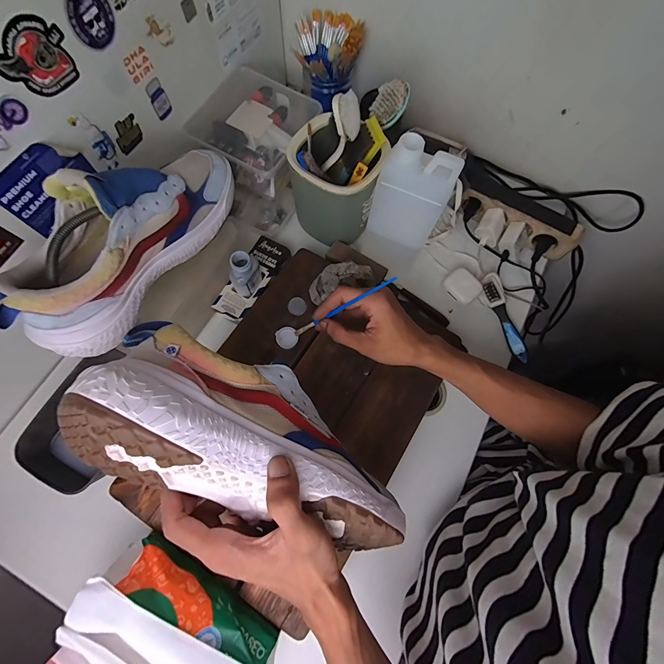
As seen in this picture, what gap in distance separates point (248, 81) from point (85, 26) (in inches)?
9.72

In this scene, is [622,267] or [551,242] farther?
[622,267]

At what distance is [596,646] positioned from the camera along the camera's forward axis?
0.190 metres

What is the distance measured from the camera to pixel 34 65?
1.000 ft

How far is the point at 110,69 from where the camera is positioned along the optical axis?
364 mm

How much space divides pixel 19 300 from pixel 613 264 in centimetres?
114.9

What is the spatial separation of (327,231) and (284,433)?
0.372m

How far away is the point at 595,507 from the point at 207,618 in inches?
14.47

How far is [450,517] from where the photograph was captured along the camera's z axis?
14.88 inches

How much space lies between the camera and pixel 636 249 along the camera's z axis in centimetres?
77.6

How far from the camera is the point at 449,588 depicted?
1.012 feet

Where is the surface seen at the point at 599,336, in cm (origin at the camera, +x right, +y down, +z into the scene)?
(80.0, 1.2, 97.9)

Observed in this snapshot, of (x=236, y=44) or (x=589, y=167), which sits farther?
(x=589, y=167)

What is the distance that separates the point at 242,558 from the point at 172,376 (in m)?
0.138

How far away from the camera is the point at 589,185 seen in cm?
71.5

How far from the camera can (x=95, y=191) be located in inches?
11.30

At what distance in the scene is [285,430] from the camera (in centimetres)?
26.0

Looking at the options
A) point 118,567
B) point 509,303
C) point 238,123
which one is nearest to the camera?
point 118,567

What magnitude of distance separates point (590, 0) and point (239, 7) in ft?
1.610

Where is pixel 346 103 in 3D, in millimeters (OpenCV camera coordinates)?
(16, -255, 365)

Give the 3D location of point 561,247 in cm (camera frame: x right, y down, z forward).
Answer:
(37.0, -13.7, 52.6)

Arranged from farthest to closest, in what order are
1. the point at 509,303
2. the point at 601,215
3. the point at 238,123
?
the point at 601,215
the point at 509,303
the point at 238,123
